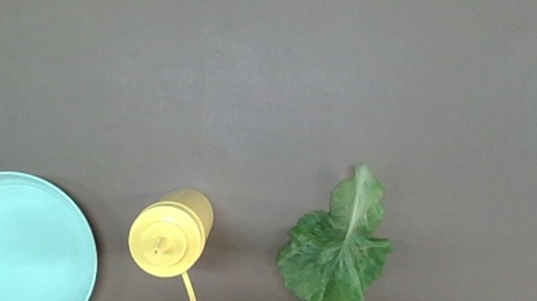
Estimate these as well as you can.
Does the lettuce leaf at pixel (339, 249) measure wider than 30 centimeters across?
No.

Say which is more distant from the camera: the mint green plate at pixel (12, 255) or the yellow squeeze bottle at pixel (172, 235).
mint green plate

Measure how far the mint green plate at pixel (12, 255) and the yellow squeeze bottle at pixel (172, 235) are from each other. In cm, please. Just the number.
27.3

